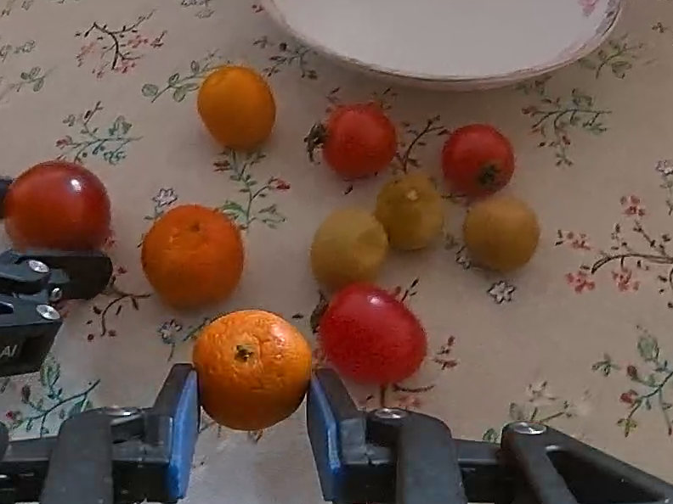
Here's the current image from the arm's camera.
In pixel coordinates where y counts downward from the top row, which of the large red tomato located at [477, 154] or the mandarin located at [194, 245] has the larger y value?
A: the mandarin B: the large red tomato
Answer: A
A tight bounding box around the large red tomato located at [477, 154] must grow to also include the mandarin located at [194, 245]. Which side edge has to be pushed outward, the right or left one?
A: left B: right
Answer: A
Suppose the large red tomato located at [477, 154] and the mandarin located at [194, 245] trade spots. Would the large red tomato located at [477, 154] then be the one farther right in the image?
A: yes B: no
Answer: B
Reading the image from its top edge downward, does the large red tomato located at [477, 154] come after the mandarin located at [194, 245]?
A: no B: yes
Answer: A
